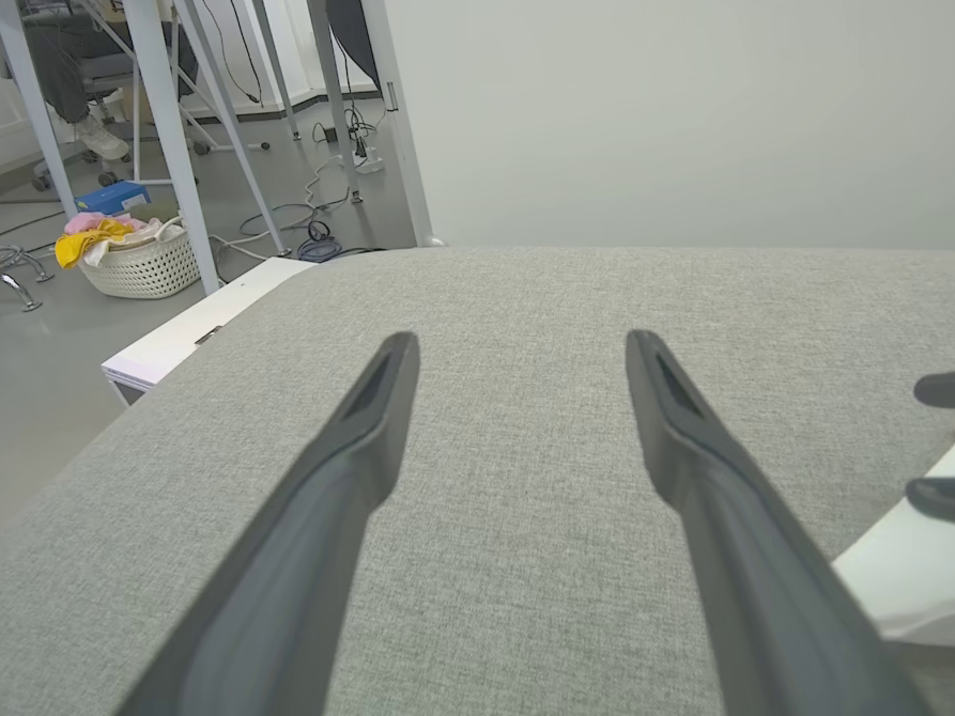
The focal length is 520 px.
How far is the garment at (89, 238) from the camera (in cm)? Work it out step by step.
Physical size ≈ 16.5 cm
Edge pixels: (57, 257), (121, 221)
Size in the image = sqrt((121 - 57)^2 + (257 - 221)^2) = 73 px
Depth = focal length * physical size / size in the image = 520 * 16.5 / 73 = 117.5 cm
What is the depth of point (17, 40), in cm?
119.8
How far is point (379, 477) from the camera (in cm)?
8.0
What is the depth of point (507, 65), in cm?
58.9
